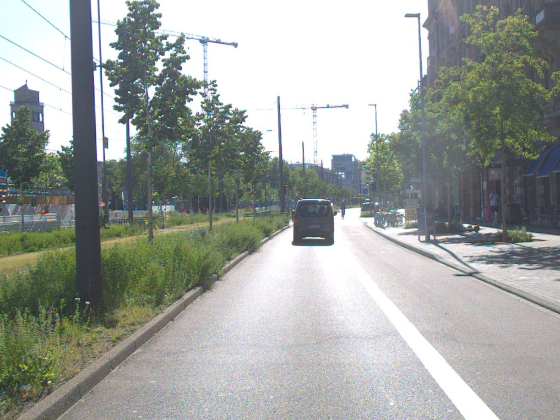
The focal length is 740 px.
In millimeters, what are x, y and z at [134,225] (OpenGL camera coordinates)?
(-9370, -945, -48203)

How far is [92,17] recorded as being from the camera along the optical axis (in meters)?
10.5

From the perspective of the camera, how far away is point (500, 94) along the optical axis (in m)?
23.4

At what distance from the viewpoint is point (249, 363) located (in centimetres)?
725

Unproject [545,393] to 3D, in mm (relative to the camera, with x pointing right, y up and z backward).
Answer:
(2194, -1449, -6036)

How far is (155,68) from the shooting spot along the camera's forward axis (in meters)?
15.5

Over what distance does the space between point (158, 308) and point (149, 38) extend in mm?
6474

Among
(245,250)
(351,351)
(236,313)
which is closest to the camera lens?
(351,351)

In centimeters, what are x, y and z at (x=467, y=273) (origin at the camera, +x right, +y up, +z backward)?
(420, -136, -1645)

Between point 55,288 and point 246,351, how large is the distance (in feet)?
15.2

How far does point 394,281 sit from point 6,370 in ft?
31.8

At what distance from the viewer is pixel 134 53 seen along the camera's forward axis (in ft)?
50.4

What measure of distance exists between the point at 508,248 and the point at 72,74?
14.6 meters

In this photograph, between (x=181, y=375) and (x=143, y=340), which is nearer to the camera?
(x=181, y=375)

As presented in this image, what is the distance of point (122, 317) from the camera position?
9784mm

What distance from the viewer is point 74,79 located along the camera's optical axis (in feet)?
34.2

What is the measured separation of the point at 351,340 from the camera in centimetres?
854

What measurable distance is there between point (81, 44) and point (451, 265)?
11483 millimetres

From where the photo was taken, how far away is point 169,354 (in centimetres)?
782

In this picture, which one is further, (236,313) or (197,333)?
(236,313)

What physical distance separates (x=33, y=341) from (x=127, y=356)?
1.42 m

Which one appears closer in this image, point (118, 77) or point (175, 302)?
point (175, 302)

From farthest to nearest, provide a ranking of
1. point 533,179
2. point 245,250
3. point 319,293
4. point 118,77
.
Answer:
point 533,179 → point 245,250 → point 118,77 → point 319,293
